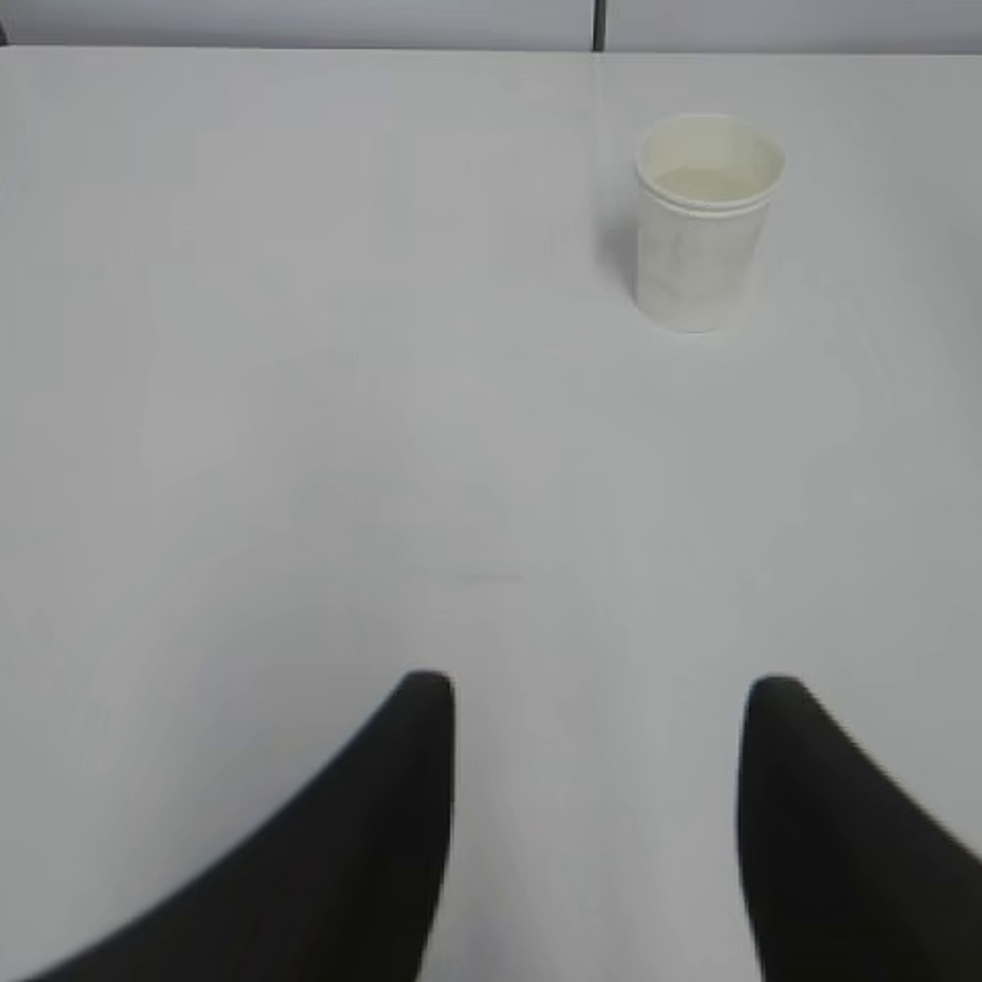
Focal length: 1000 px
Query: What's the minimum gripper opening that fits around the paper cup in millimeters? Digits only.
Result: 56
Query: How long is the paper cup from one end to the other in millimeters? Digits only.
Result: 102
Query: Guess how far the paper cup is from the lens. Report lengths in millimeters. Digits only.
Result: 493
